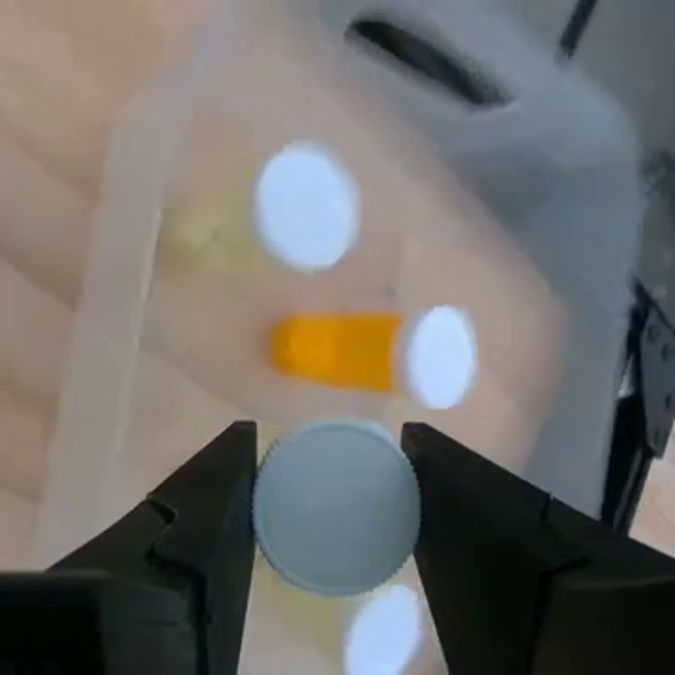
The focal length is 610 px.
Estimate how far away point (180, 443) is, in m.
0.190
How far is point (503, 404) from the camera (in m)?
0.280
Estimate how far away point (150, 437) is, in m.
0.184
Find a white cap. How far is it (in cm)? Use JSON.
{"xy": [336, 505], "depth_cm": 9.3}
